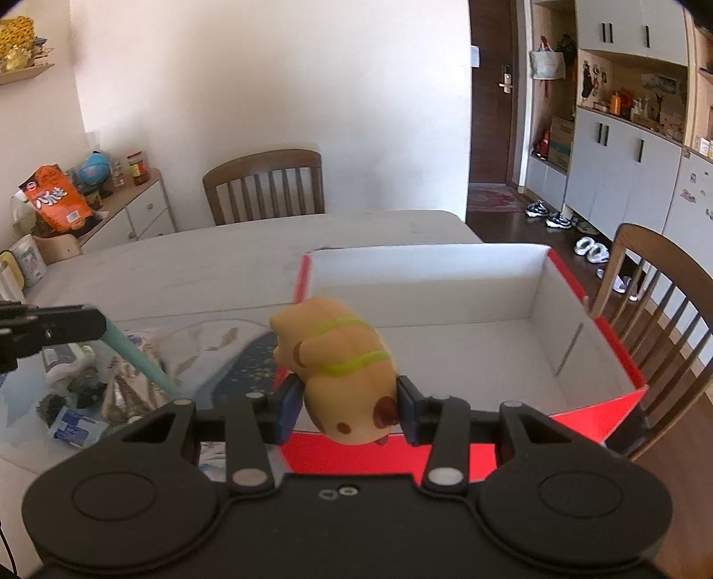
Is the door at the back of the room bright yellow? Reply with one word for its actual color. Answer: Brown
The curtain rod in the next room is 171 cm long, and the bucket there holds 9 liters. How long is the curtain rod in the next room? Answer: The curtain rod in the next room is 171 cm long.
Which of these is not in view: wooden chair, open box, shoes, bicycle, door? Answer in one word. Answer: Bicycle
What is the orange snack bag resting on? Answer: the low cabinet in the corner
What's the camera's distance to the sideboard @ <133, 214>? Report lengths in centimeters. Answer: 99.6
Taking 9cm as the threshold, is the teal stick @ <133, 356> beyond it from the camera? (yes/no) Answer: yes
